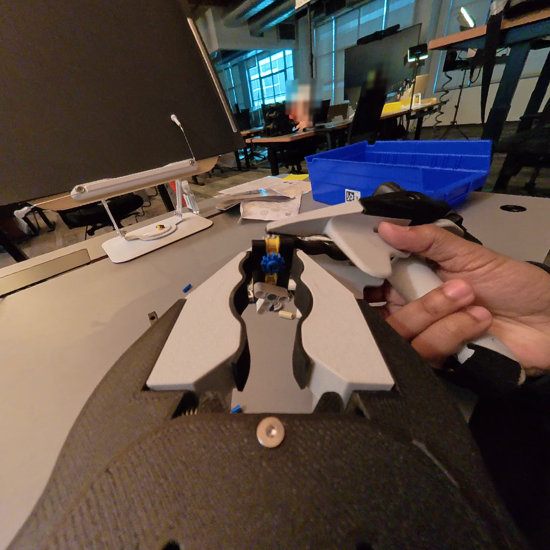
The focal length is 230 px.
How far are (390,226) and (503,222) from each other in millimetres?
379

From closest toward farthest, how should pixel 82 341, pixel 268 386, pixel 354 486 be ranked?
pixel 354 486 < pixel 268 386 < pixel 82 341

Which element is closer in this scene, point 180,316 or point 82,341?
point 180,316

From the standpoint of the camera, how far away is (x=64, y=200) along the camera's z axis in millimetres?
364

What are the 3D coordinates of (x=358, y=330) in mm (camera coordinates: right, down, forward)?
(29, 19, 80)

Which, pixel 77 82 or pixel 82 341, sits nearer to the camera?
pixel 82 341

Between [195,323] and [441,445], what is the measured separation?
7.5cm

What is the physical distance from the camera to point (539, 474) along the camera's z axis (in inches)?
5.41

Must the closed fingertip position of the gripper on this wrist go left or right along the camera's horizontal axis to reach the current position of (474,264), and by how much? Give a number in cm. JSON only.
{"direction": "right", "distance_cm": 12.5}

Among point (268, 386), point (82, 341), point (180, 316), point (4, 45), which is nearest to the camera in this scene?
point (180, 316)

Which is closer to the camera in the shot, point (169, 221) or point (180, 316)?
point (180, 316)

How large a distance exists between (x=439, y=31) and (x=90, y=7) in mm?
7525

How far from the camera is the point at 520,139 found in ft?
4.69

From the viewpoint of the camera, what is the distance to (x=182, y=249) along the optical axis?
467 mm

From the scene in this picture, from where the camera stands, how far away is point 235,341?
2.98 inches

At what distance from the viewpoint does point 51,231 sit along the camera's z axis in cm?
313.1

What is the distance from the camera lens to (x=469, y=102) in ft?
13.85

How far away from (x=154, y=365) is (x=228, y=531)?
4.4 cm

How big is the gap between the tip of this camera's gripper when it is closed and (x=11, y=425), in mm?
286

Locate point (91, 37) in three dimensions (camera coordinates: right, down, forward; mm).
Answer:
(-297, -385, 373)

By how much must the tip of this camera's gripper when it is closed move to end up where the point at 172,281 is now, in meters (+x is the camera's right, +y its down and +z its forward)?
(-0.165, 0.025, 0.219)

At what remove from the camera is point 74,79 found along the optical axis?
1.193 feet

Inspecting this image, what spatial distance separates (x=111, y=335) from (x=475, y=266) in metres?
0.37

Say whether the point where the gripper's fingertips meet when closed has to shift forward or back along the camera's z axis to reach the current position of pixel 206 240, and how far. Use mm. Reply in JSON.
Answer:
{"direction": "forward", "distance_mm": 330}

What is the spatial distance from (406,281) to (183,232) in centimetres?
48.8

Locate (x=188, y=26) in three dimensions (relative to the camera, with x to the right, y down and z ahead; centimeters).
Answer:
(-17.0, -49.1, 45.5)

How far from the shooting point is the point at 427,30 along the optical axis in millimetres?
4839
